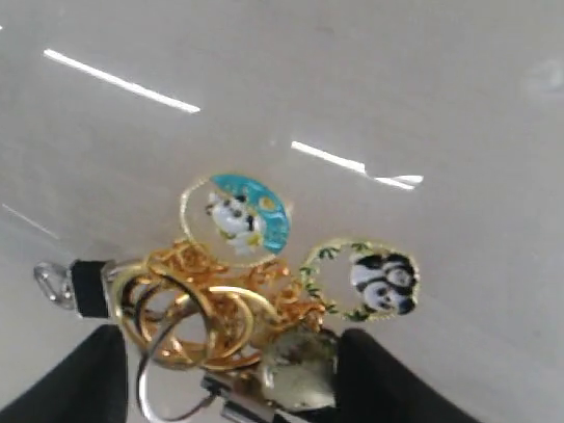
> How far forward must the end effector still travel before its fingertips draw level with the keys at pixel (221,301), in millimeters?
7 millimeters.
